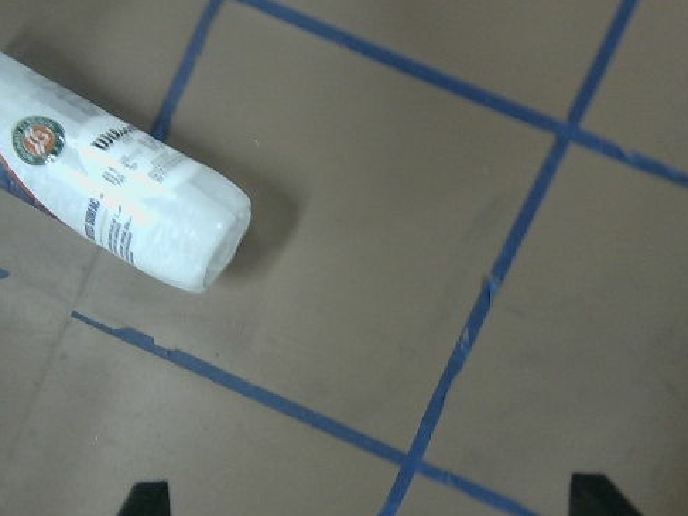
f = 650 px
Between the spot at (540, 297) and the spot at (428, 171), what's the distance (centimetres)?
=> 10.8 cm.
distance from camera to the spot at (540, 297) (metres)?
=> 0.423 m.
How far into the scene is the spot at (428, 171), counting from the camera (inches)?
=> 16.6 in.
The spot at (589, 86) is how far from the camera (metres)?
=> 0.414 m.
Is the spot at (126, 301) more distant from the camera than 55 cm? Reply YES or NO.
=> NO.
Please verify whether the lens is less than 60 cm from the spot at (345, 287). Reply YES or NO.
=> YES.
